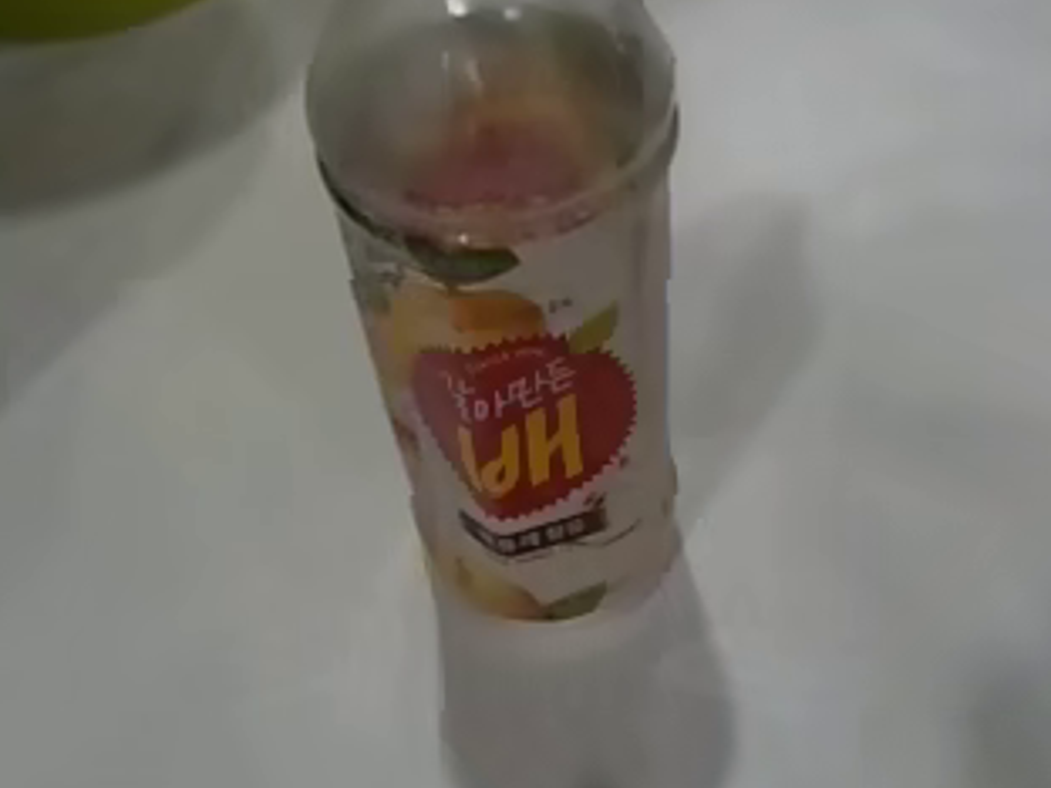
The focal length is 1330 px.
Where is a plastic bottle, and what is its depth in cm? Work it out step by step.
Location: (496, 139)
Endpoints: (321, 156), (668, 156)
Size in the image = 668 - 321 = 347 px
True size ~ 6.1 cm
Depth = focal length * true size / size in the image = 1330 * 6.1 / 347 = 23.4 cm
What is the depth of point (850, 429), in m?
0.373
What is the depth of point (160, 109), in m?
0.473
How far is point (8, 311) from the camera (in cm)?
42.0
